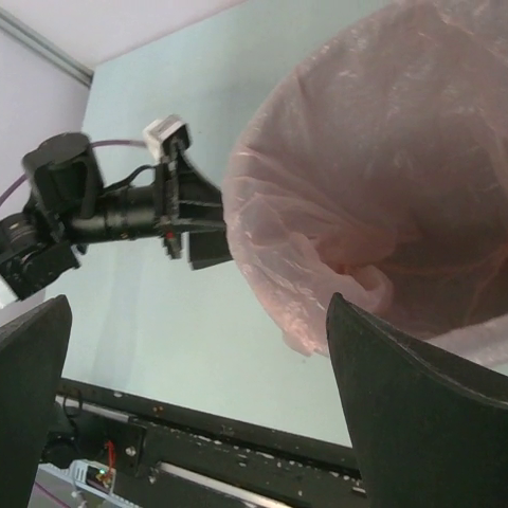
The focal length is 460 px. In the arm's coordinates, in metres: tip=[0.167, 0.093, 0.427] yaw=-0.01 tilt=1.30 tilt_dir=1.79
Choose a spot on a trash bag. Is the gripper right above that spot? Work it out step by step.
Trash bag: pixel (436, 182)
Going straight down, the gripper lands at: (455, 377)
Offset right in the picture ≈ 0.030 m (measured in the arm's xy plane; from this camera angle, the point appears left of the landing spot)
Offset up in the picture ≈ 0.167 m
Picture right, in the arm's axes = (cos(yaw), sin(yaw)) = (cos(-0.01), sin(-0.01)) = (1.000, -0.010)
Picture up, in the arm's axes = (-sin(yaw), cos(yaw)) = (0.010, 1.000)
Move = offset right × picture right + offset up × picture up = 0.030 × (1.000, -0.010) + 0.167 × (0.010, 1.000) = (0.032, 0.167) m
New position = tip + move = (0.167, 0.093) + (0.032, 0.167) = (0.199, 0.260) m
Length of the move = √(0.032² + 0.167²) = 0.170 m
Lined up (within 0.02 m)? 0.170 ≥ 0.02, so no
